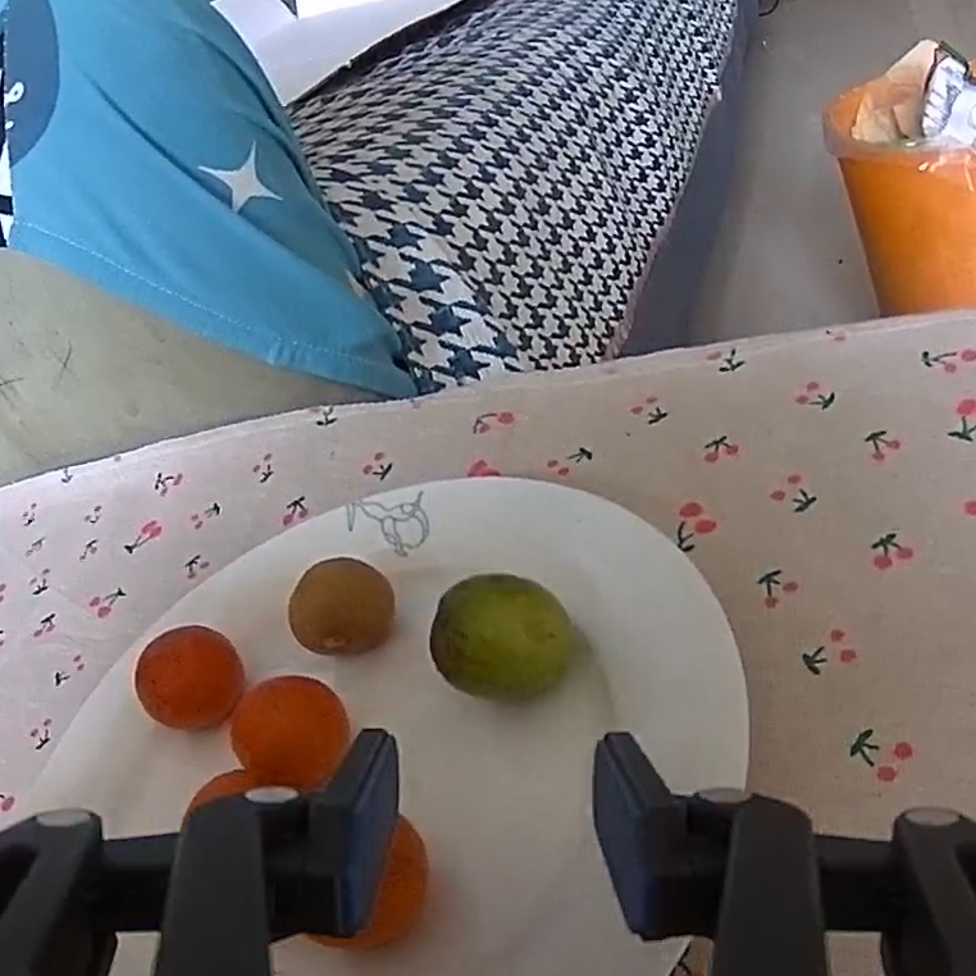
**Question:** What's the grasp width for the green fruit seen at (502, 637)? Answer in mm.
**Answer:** About 34 mm.

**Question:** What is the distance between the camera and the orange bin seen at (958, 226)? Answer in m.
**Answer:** Roughly 0.57 m from the viewpoint.

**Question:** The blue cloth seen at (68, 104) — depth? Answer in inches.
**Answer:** Close to 12 in.

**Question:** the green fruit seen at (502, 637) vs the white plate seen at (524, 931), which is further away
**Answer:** The green fruit is the more distant one.

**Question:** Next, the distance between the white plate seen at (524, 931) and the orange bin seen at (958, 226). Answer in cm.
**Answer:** approx 58 cm

